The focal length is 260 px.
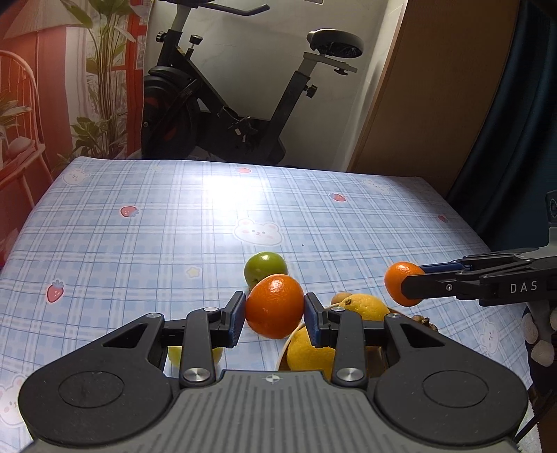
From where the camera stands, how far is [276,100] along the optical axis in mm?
1197

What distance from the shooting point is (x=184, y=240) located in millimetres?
319

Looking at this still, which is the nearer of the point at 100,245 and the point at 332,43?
the point at 100,245

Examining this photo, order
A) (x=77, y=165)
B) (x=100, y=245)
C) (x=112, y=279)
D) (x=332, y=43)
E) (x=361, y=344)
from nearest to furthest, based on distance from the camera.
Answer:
(x=361, y=344) → (x=112, y=279) → (x=100, y=245) → (x=77, y=165) → (x=332, y=43)

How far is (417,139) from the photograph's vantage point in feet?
1.990

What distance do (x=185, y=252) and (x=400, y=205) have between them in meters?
0.441

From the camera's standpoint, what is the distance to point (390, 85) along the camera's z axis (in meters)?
0.534

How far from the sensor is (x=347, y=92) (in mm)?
1086

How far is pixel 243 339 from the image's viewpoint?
0.240m

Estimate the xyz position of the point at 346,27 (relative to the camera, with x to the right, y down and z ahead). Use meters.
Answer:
(0.330, -0.977, 0.888)

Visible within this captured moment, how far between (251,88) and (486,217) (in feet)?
3.906

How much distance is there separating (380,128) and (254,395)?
2.344 ft

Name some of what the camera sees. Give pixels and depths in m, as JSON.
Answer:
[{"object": "worktop", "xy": [139, 237], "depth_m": 0.304}]

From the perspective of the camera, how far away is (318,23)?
0.900m

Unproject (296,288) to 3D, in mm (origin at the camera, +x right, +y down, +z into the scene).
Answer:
(12, 31, 150)

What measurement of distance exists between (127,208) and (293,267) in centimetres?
25.4

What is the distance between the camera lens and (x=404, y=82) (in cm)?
51.9
